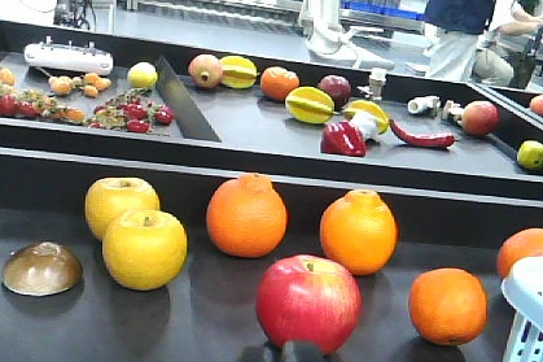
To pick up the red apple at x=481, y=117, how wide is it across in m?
0.08

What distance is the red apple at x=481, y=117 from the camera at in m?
1.44

